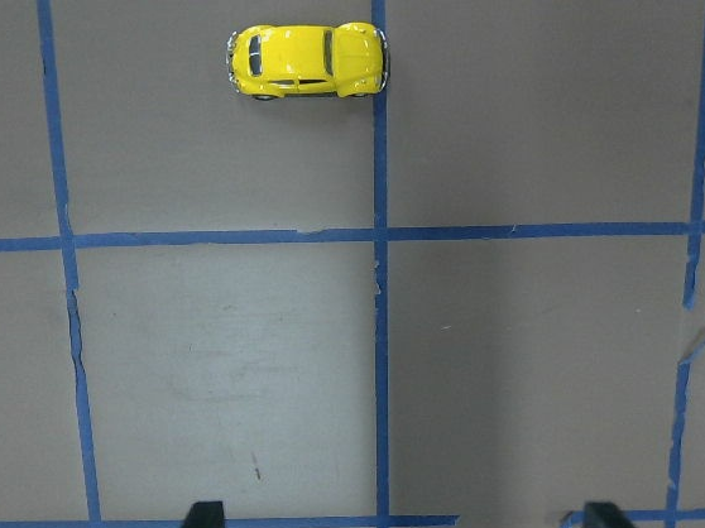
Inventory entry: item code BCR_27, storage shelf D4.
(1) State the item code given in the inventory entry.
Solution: BCR_27
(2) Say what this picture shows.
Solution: A yellow toy car sits on a grey surface marked with a grid of blue tape, with dark gripper tips at the bottom edge.
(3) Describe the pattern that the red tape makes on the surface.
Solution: The tape is blue rather than red, and its strips cross to form a grid.
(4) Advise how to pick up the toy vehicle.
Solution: Grip it gently across its sides and lift straight up so it doesn't roll or get scratched.
